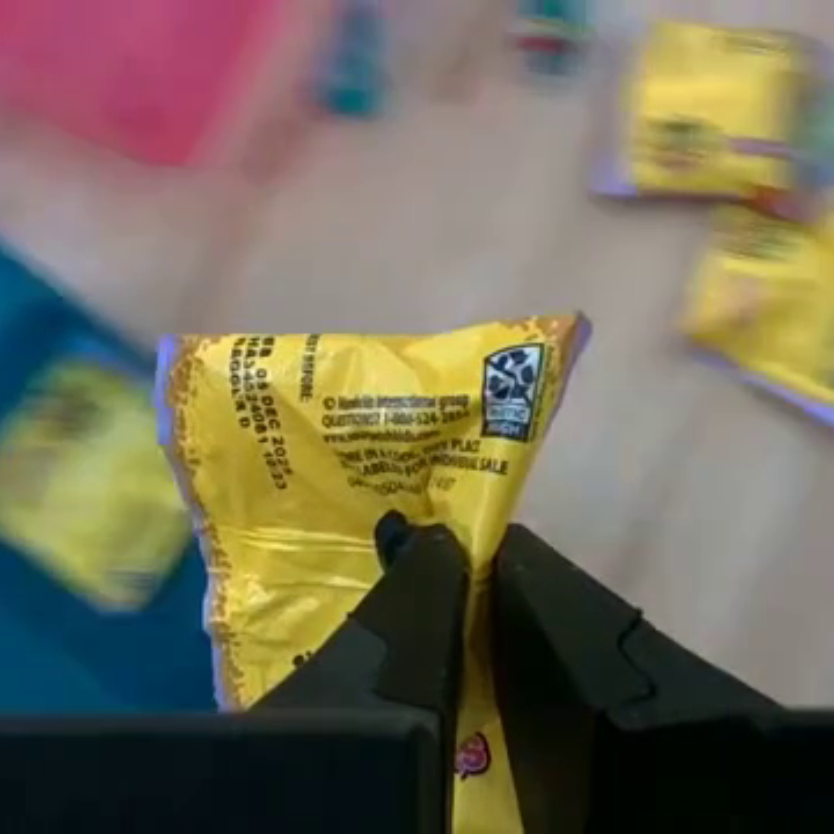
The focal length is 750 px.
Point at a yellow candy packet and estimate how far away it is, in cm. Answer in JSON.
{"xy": [712, 89], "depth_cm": 27.9}
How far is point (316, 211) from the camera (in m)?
0.297
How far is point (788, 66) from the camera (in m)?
0.276
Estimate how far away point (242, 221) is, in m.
0.297
